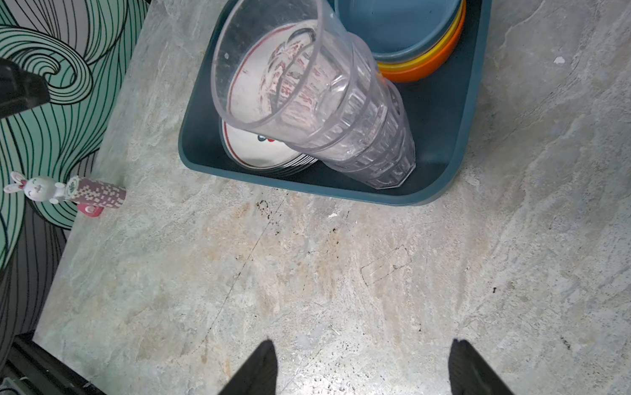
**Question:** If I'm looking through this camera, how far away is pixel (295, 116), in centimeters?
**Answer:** 16 cm, roughly.

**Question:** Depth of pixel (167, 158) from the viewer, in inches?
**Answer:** Approximately 21 in.

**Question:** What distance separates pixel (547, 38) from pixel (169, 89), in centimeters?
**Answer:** 61 cm or so.

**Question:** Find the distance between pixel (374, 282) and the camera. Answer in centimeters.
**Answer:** I'd say 29 cm.

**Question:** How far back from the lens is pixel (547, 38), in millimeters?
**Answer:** I'd estimate 246 mm.

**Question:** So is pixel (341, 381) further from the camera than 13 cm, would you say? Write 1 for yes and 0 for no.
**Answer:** 1

